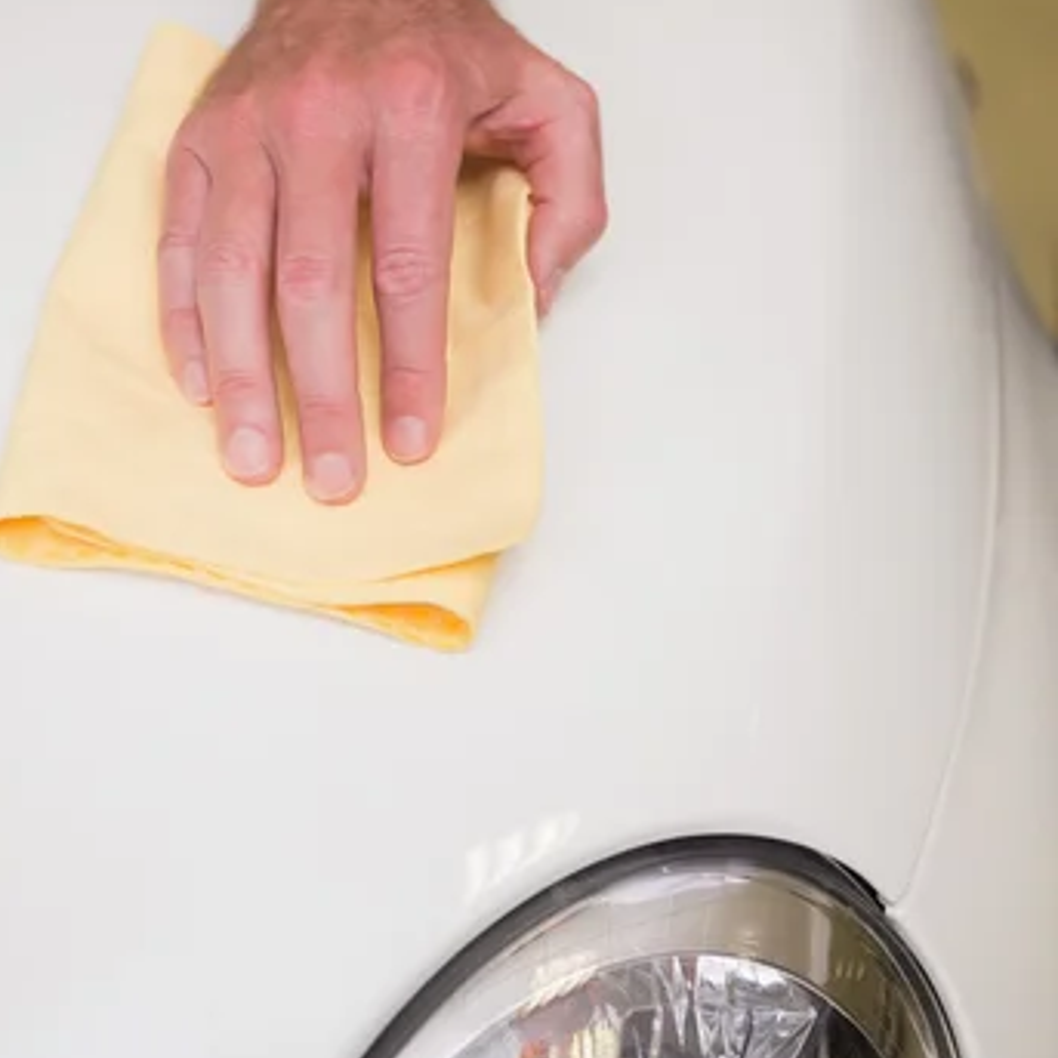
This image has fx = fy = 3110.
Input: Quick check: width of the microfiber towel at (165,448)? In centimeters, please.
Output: It's about 20.0 cm across.
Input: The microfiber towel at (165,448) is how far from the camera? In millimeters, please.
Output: It's roughly 1201 mm from the lens.
